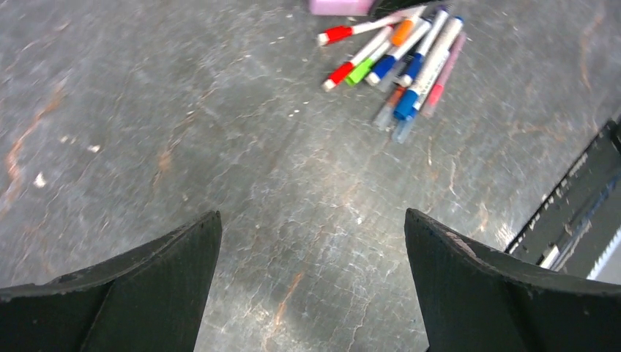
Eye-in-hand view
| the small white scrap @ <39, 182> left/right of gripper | left |
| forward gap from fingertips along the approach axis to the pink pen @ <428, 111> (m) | 0.211 |
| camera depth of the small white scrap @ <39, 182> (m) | 0.259 |
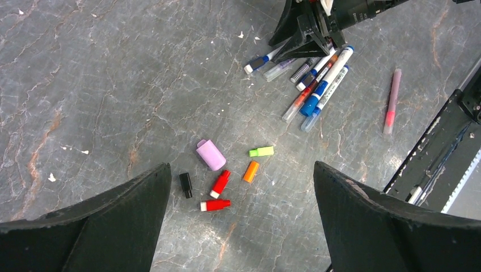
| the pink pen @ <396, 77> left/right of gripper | right |
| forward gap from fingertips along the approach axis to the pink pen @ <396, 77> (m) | 0.268 |
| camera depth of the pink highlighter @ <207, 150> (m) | 0.328 |
